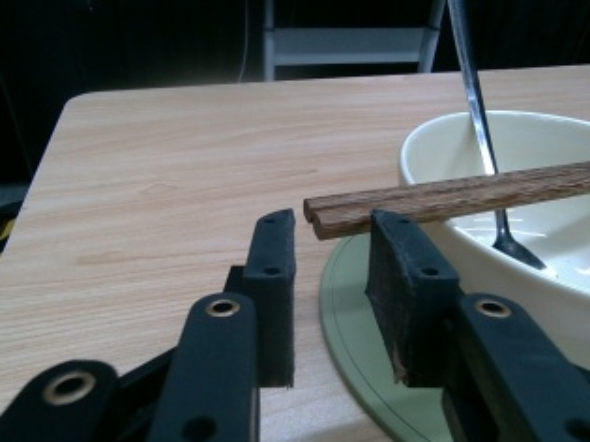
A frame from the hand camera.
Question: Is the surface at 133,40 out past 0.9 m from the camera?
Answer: Yes.

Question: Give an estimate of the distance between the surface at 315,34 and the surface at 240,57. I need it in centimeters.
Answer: 31.8 cm

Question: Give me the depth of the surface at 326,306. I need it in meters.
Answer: About 0.175 m.

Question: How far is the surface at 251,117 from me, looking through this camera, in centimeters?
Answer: Its depth is about 33.6 cm.

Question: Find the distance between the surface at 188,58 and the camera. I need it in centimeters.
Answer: Estimated at 159.2 cm.

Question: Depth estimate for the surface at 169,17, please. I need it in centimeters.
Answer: Depth: 148.3 cm.

